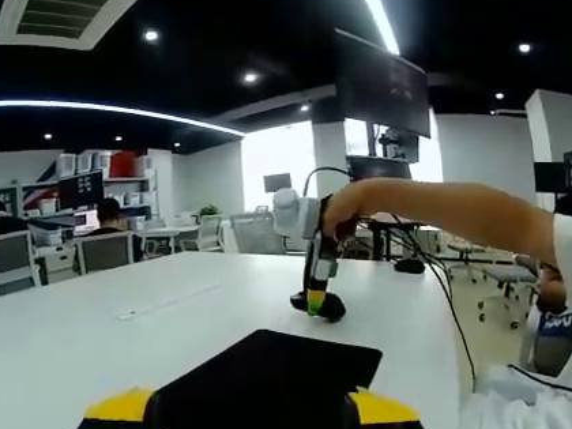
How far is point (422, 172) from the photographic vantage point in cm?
426.5

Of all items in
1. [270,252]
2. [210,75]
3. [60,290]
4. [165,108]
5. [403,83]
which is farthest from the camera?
[165,108]

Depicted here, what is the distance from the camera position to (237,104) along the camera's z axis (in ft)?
15.678

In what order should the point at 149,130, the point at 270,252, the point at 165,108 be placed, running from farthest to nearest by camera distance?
1. the point at 149,130
2. the point at 165,108
3. the point at 270,252

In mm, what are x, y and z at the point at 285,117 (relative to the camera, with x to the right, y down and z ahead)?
(21, -1900, 5419)

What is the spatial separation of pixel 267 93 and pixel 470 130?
134.31 inches

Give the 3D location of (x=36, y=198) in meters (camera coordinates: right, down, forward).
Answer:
(-4.203, -0.489, 3.538)

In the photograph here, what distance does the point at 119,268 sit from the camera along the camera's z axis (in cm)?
101.6

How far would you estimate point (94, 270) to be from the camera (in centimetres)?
178.0

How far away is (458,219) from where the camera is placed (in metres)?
0.355

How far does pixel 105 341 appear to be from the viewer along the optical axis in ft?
1.240

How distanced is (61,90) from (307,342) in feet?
14.282

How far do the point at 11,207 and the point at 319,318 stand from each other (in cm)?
524.5

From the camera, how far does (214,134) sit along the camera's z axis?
5.903 metres

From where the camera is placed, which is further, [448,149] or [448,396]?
[448,149]

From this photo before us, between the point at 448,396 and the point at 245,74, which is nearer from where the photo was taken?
the point at 448,396

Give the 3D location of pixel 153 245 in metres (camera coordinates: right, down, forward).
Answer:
(-2.157, 0.469, 4.313)

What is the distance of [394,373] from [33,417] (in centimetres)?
43.1

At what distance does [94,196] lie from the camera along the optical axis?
2479 millimetres

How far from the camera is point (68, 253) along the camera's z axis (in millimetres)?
2077

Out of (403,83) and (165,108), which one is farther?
(165,108)

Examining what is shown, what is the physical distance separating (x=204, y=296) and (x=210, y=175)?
5829 mm

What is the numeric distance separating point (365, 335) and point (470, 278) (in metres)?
3.574
